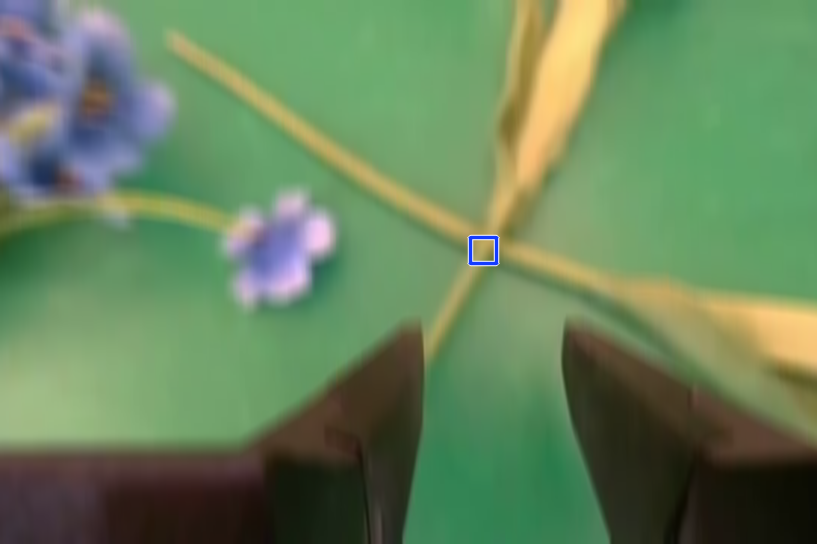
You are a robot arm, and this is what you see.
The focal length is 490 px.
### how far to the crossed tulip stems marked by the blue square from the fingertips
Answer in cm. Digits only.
4.3

